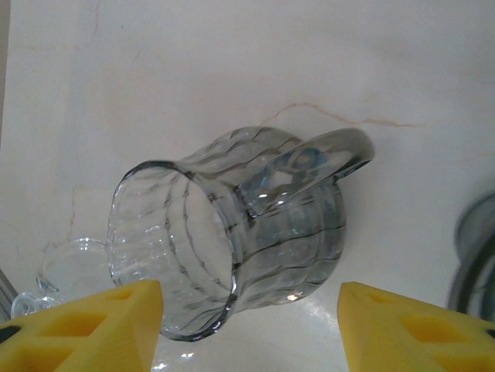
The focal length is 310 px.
Using the camera on my hand, how far up or down is the curved handle seen at (334, 154) from where I point? (Unit: cm) Round it.

3 up

What forward distance along the gripper's pointing direction separates the fingertips from the curved handle seen at (334, 154)? (Unit: cm) Round it. Number only.

3

What is the lateral distance, with direction, from the gripper tips to the curved handle seen at (334, 154)? (Unit: cm) Round it.

3 to the right

